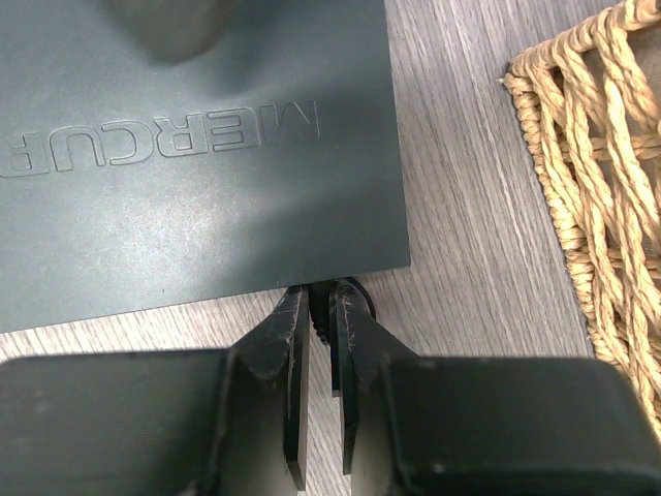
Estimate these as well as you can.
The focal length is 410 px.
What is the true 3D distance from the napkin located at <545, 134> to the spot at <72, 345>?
I can't answer that: there isn't a napkin in the photo.
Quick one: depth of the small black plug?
The depth is 13.6 cm.
